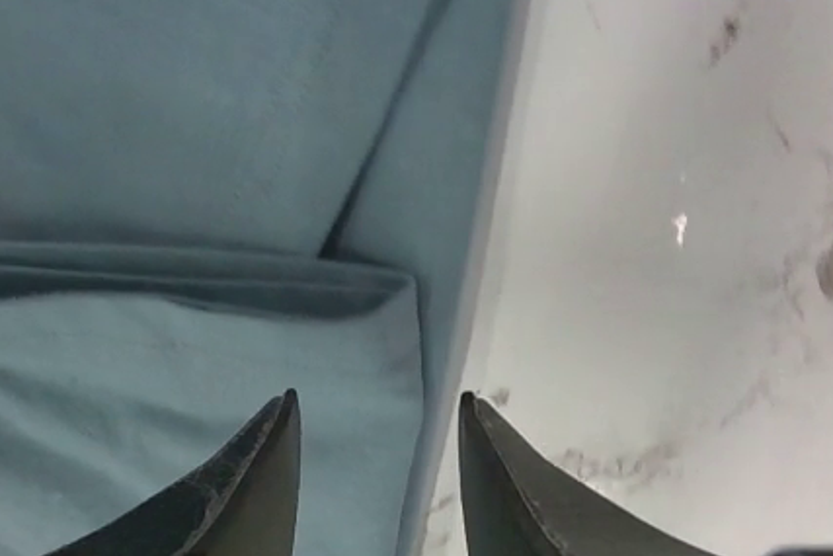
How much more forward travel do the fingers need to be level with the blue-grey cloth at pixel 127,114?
0.084 m from the fingertips.
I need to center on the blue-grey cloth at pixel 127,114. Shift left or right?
My answer: left.
